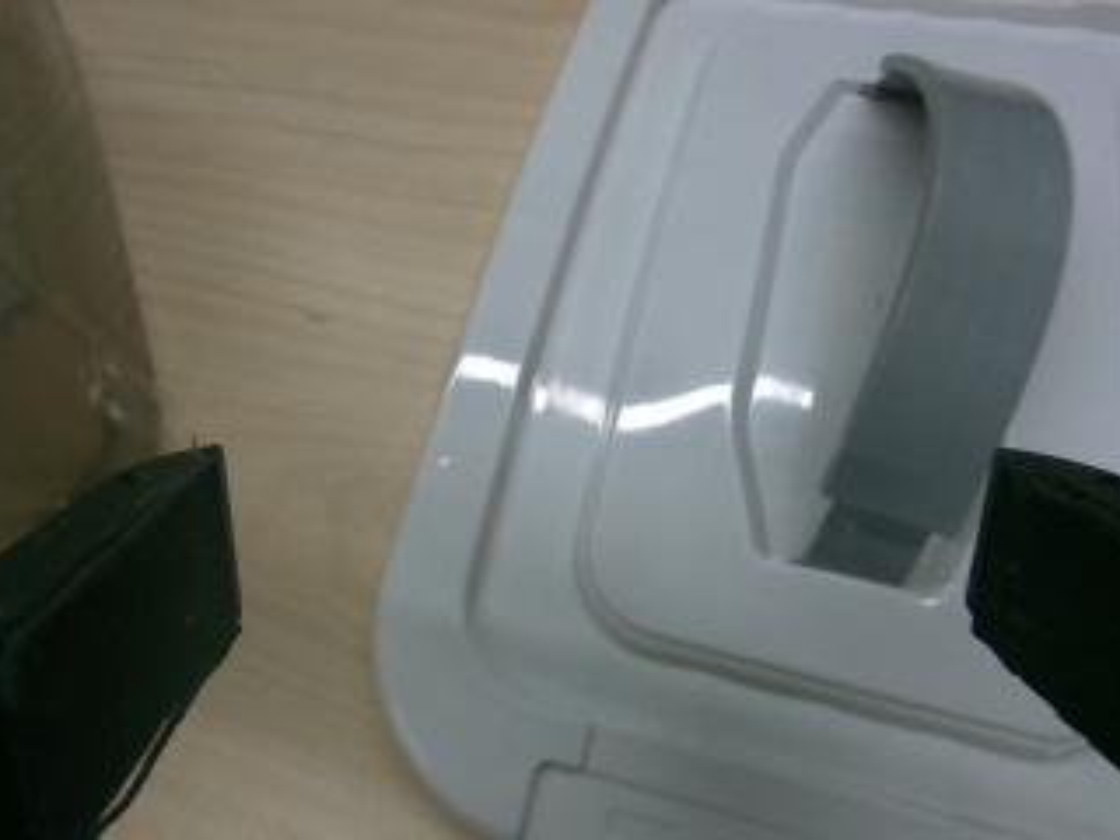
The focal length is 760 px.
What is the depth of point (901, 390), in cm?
12.8
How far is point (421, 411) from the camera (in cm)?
17.4
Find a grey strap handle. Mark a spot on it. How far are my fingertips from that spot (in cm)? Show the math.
Where the fingertips would meet: at (594, 464), depth ≈ 11.2 cm
Grey strap handle: at (974, 295), depth ≈ 12.8 cm
Forward = object depth - fingertip depth = 12.8 - 11.2 = 1.6 cm
Right of the fingertips ≈ 6.5 cm
Down from the fingertips ≈ -2.7 cm
Distance = √(forward² + right² + down²) = √(1.6² + 6.5² + (-2.7)²) = 7.2 cm
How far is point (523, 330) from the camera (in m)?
0.176
